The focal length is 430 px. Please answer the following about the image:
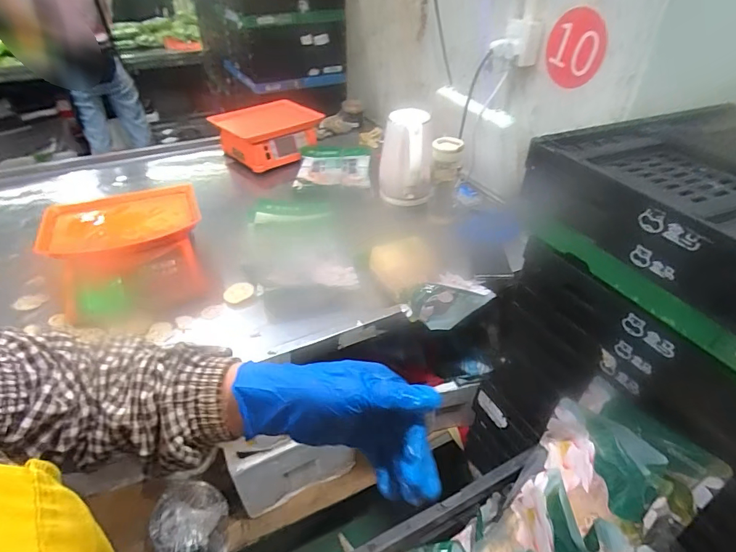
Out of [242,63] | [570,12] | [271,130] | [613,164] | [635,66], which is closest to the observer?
[613,164]

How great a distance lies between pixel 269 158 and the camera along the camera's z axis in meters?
1.429

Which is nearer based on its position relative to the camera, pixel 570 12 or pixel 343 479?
pixel 570 12

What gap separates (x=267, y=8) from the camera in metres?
2.282

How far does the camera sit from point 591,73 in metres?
0.896

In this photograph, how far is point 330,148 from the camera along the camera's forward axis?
146.6cm

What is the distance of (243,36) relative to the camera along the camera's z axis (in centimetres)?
214.4

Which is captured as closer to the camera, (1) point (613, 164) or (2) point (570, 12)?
(1) point (613, 164)

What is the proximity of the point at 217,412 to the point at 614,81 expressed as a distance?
930mm

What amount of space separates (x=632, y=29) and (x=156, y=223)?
3.359 ft

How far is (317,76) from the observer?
2.102 meters

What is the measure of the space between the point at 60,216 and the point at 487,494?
3.350 ft

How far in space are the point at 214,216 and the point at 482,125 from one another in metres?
0.781

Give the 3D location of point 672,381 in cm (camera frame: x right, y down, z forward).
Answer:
(33.9, 11.8, 47.8)

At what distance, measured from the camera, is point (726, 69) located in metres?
0.742

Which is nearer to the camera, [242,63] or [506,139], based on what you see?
[506,139]

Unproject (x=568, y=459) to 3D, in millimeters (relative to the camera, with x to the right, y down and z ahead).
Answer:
(229, 210, 491)

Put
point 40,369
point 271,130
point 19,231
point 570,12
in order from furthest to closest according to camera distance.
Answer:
point 271,130 → point 19,231 → point 570,12 → point 40,369

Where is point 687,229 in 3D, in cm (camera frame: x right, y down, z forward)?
(28.8, -4.2, 38.7)

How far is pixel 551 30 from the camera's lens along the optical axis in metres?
0.951

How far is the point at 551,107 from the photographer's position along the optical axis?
0.967m

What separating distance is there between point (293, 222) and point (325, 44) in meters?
1.486

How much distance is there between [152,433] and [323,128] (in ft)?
5.198
